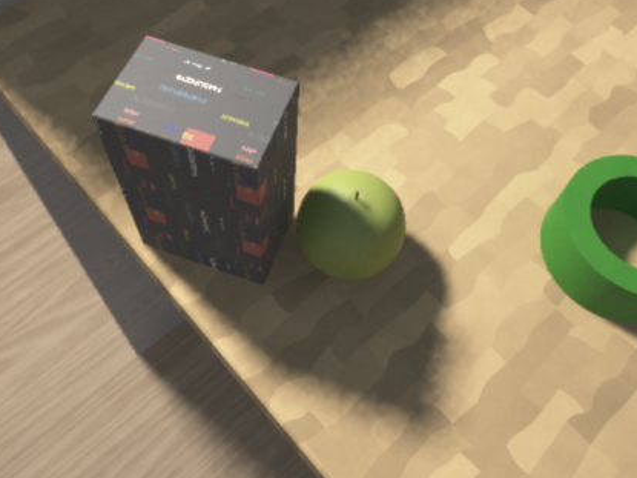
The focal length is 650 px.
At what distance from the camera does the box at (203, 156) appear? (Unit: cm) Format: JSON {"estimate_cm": 33.7}
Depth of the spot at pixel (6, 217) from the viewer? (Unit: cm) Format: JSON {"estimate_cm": 149.5}
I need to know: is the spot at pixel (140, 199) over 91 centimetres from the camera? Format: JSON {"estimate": false}
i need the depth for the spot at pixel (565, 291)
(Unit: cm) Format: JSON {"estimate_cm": 47.2}
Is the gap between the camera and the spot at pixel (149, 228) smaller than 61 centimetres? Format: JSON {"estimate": true}
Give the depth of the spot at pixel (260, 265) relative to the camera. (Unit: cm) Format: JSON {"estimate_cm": 43.5}
